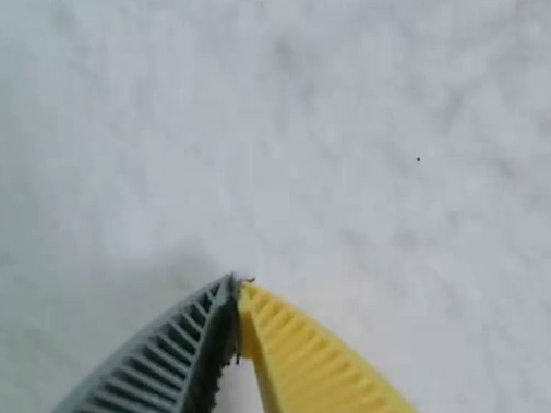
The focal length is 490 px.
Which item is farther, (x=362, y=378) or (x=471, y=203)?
(x=471, y=203)

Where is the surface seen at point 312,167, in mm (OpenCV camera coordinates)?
(10, -11, 135)

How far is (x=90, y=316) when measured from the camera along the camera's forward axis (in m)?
0.134

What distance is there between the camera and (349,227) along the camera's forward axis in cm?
13.3

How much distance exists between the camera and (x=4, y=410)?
133mm

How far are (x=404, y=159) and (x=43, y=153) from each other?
0.100 metres

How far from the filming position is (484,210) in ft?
0.432

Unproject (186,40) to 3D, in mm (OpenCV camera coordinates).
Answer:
(-25, -47, 139)

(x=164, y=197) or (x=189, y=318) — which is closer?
(x=189, y=318)

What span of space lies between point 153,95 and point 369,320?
0.280ft

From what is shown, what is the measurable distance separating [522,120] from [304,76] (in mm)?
58

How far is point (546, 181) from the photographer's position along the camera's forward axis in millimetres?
132

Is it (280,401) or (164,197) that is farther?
(164,197)

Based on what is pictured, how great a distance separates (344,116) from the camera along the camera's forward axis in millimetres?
135

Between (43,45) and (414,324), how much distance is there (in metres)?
0.128

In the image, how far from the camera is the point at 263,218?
134 mm

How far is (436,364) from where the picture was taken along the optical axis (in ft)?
0.425

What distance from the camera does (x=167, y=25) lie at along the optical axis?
139mm

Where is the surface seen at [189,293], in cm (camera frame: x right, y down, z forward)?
(-2.3, 2.4, 13.3)

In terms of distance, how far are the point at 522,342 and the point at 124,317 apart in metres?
0.104

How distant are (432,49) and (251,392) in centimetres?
10.3
